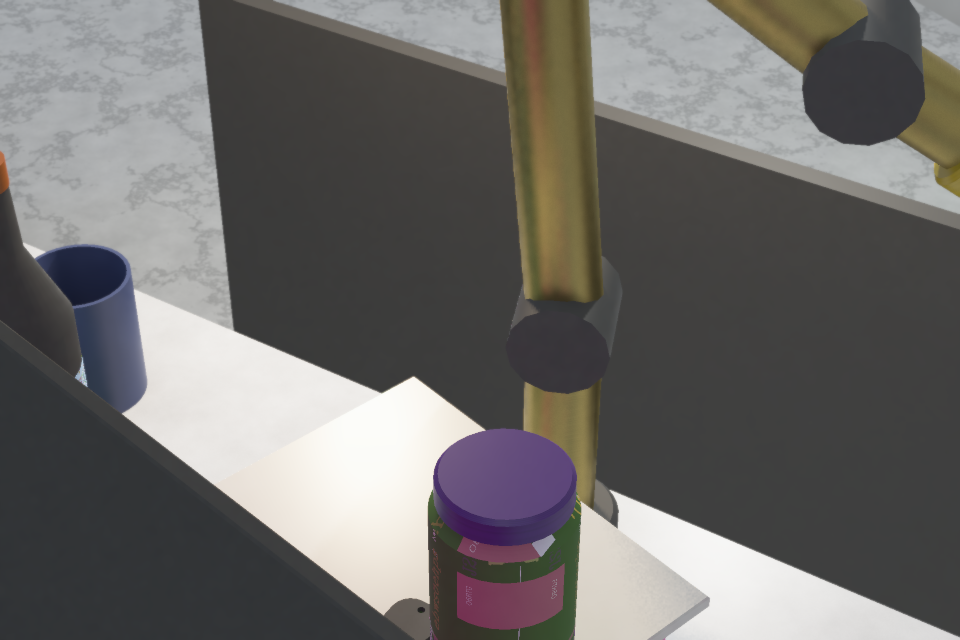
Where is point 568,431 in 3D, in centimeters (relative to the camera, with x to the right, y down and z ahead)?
(5.5, 7.0, 105.9)

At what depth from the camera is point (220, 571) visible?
0.573m

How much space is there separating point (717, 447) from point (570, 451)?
1.578ft

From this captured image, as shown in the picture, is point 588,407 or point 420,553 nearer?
point 420,553

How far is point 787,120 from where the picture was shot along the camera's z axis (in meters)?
3.149

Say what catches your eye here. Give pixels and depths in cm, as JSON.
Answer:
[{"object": "key", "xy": [411, 617], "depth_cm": 82.8}]

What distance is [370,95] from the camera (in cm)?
153.2

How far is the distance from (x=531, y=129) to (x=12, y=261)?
1.047ft

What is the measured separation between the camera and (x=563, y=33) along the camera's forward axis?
89.7 centimetres

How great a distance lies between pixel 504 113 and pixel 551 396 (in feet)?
1.544

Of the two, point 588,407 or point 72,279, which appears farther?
point 72,279

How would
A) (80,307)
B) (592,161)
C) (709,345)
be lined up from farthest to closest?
(709,345)
(80,307)
(592,161)

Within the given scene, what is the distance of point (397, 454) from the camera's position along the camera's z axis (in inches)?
36.54

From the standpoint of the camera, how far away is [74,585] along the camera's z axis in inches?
26.89

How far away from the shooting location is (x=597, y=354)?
1004mm

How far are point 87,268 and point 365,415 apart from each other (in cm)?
39.1

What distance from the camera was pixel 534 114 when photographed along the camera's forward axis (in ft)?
3.036

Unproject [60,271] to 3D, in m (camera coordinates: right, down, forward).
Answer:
(-0.310, -0.036, 1.254)
